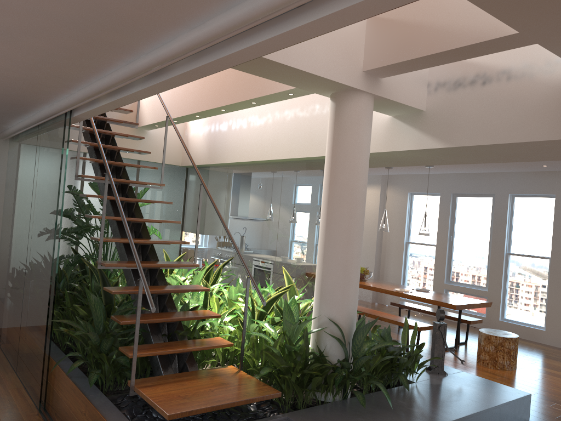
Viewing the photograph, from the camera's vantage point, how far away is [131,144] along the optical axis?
6.82m

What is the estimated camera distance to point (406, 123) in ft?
13.3

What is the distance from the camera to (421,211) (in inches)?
380

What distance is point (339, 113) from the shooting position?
352 cm

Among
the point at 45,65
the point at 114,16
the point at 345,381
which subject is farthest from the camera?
the point at 345,381

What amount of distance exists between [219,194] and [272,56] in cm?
383

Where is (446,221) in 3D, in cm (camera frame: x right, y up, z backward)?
(310, -20, -905)

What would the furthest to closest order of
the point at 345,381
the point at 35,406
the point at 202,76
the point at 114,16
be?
the point at 35,406 → the point at 345,381 → the point at 202,76 → the point at 114,16

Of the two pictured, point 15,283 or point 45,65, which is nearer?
point 45,65

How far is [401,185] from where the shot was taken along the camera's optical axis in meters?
9.93

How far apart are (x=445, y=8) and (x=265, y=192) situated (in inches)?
128

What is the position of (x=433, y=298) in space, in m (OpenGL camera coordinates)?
(2.06, -1.19, -6.55)

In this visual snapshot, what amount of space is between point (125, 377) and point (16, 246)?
2326mm

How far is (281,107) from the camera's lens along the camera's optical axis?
17.8ft

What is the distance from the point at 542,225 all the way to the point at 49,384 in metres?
7.33

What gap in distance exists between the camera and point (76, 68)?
2675 mm

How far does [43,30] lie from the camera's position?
2112 mm

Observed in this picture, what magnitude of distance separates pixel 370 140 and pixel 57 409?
3.04 metres

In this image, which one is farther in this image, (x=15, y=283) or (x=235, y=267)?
(x=235, y=267)

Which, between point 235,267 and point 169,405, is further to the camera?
point 235,267

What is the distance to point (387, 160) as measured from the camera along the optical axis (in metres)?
4.75

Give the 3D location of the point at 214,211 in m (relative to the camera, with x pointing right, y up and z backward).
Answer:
(-0.91, -0.02, -6.72)

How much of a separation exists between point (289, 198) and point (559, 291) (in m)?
4.82
